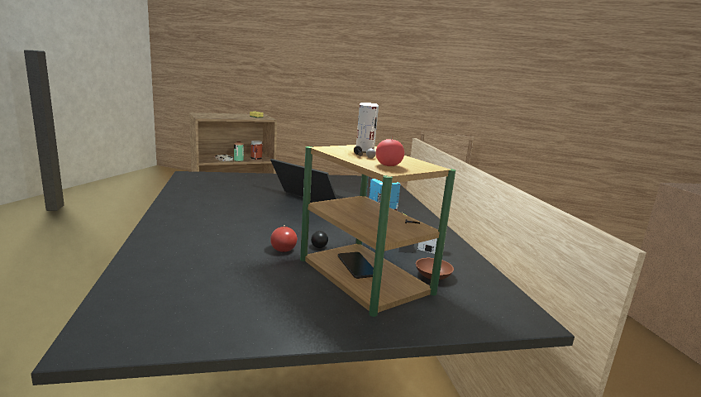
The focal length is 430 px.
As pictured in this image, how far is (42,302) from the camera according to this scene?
2.242 metres

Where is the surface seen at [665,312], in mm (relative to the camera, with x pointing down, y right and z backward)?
(624, 1726, -2352)

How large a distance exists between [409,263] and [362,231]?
335 millimetres

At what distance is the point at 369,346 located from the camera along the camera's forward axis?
0.937 metres

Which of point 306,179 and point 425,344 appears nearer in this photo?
point 425,344

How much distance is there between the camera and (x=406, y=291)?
1.148 m

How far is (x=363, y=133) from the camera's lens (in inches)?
46.52

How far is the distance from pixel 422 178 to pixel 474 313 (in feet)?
1.246

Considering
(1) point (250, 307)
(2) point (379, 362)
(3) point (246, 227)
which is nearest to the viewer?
(1) point (250, 307)

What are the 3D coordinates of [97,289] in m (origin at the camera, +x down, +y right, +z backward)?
(0.226, -0.631, -1.071)

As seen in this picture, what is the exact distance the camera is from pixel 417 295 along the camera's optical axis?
1143mm

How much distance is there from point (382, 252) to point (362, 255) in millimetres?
329

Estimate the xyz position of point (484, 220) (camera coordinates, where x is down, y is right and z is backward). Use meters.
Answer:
(0.085, 0.515, -1.654)

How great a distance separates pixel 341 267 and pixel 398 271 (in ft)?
0.551

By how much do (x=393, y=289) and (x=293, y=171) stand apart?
82.6 centimetres

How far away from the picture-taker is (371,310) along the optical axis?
1.046 metres

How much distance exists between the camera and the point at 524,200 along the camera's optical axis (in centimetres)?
140.8

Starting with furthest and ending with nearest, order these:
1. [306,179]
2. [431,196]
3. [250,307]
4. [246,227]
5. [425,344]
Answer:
[431,196], [246,227], [306,179], [250,307], [425,344]

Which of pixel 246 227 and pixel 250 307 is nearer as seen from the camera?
pixel 250 307

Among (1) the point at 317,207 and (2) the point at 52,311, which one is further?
(2) the point at 52,311

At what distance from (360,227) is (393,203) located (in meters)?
0.347

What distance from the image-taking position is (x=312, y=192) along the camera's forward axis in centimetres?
184.2

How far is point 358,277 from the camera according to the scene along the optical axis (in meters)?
1.194
